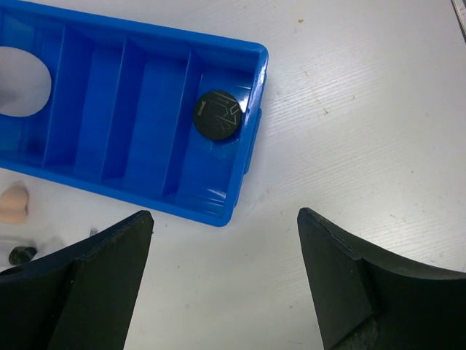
Which direction and how far sideways to align the fingertips with the blue tray seen at (113, 134) in cm?
left by 14.6 centimetres
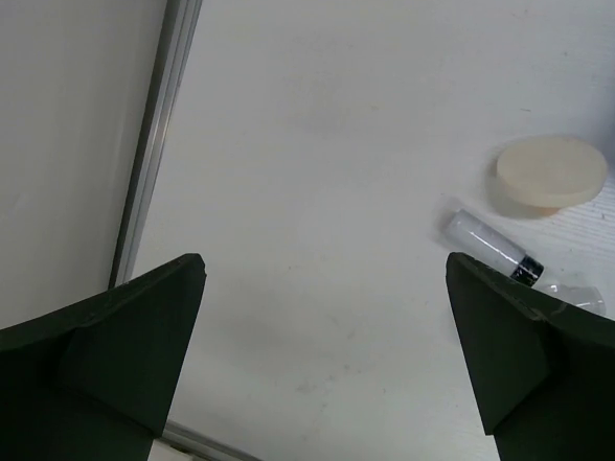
Which direction and how far sideways to align the fingertips with the white disc seen at (549, 173) in cm?
right by 18.8 centimetres
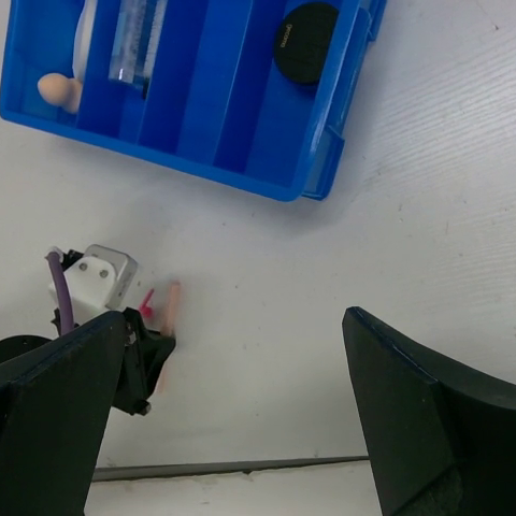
Which direction and how far sideways to align the fingertips with the compact seen at (306, 29) in cm?
right by 5.3 centimetres
